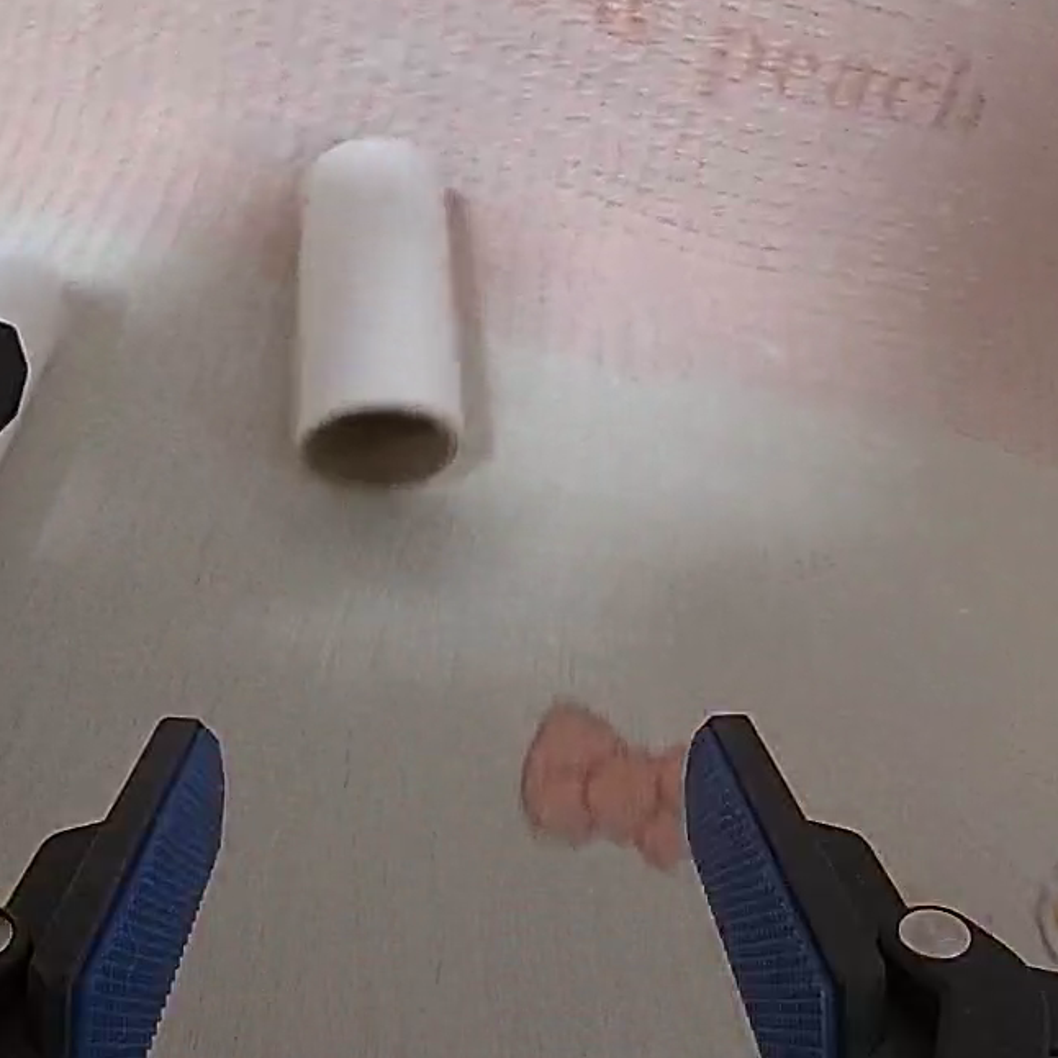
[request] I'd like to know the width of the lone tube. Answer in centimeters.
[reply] 5.2 cm.
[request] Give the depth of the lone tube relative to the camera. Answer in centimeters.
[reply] 30.6 cm.
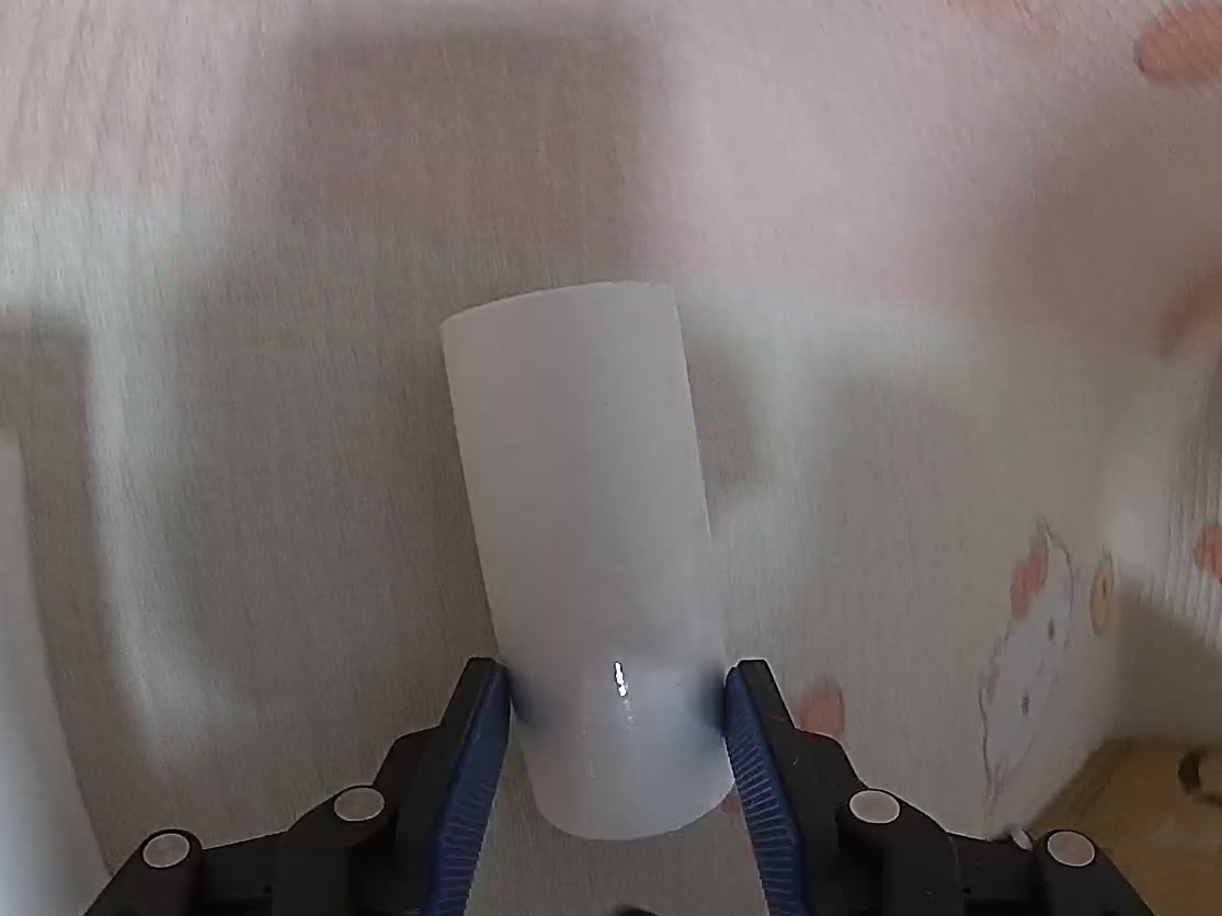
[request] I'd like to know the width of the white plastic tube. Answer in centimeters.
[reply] 4.2 cm.
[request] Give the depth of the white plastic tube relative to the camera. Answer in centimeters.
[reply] 11.1 cm.
